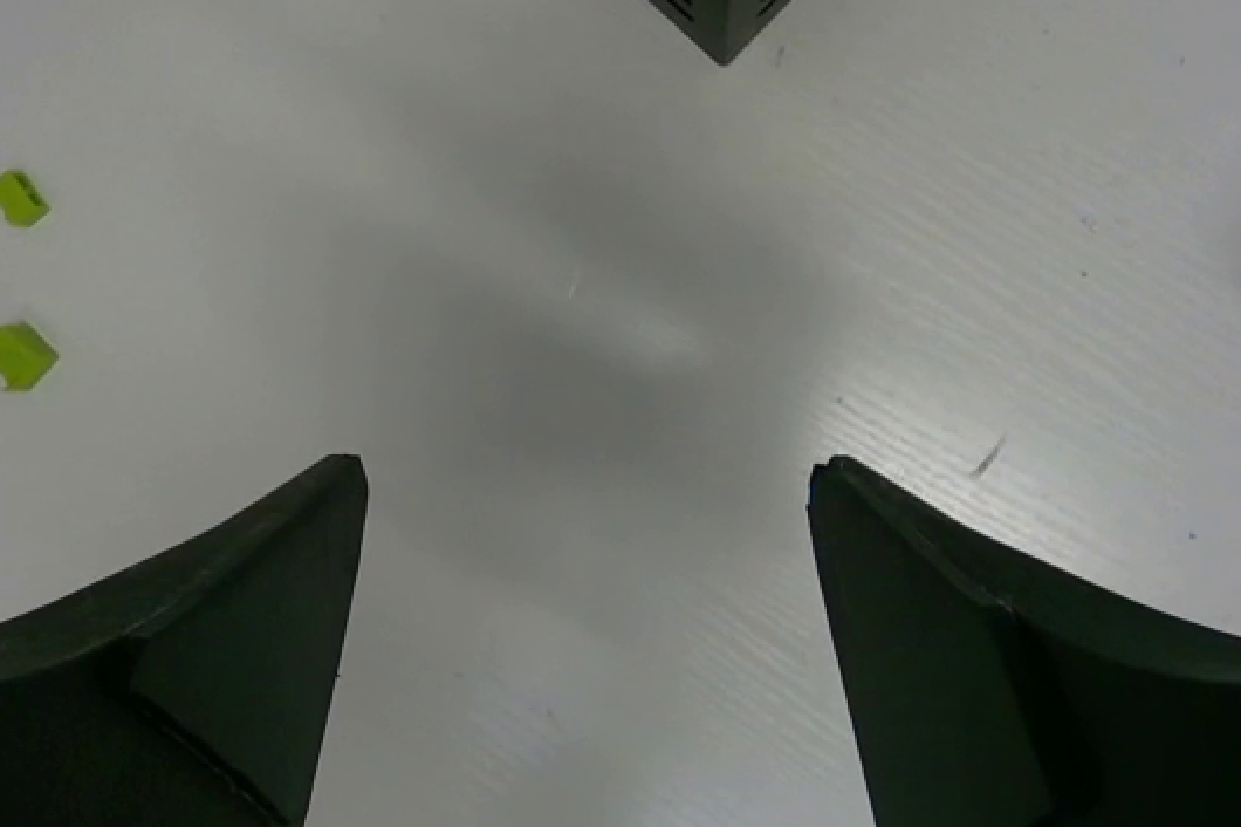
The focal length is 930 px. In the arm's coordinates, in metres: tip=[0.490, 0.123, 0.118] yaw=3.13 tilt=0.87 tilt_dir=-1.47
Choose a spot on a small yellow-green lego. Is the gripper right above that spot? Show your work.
Small yellow-green lego: pixel (15, 350)
Going straight down, the gripper lands at: (647, 419)
Error right in the picture ≈ -0.204 m
Error up in the picture ≈ 0.023 m
Picture right, in the arm's axes = (cos(yaw), sin(yaw)) = (cos(3.13), sin(3.13)) = (-1.000, 0.012)
Picture up, in the arm's axes = (-sin(yaw), cos(yaw)) = (-0.012, -1.000)
Move = error right × picture right + error up × picture up = -0.204 × (-1.000, 0.012) + 0.023 × (-0.012, -1.000) = (0.204, -0.025) m
New position = tip + move = (0.490, 0.123) + (0.204, -0.025) = (0.694, 0.098) m
Distance to move = √(0.204² + (-0.025)²) = 0.206 m
Lined up (within 0.02 m)? 0.206 ≥ 0.02, so no
